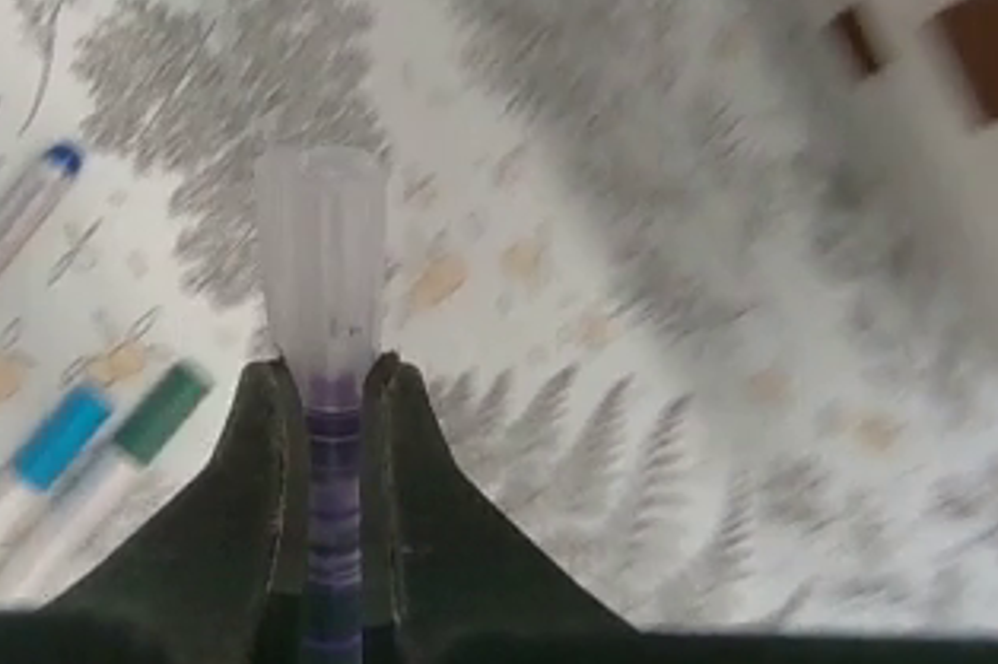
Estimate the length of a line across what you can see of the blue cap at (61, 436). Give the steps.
Actual size ≈ 3.1 cm
Edges: (23, 481), (99, 395)
Size in the image = √((99 - 23)² + (481 - 395)²) = 115 px
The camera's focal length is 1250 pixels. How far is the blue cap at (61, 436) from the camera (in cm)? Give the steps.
Depth = focal length × actual size / size in the image = 1250 × 3.1 / 115 = 33.7 cm
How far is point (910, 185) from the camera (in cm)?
40.2
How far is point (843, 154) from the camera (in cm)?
39.8
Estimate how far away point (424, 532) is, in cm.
9.2
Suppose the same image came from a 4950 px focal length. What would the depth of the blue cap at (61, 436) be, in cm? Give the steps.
Depth = focal length × actual size / size in the image = 4950 × 3.1 / 115 = 133.4 cm
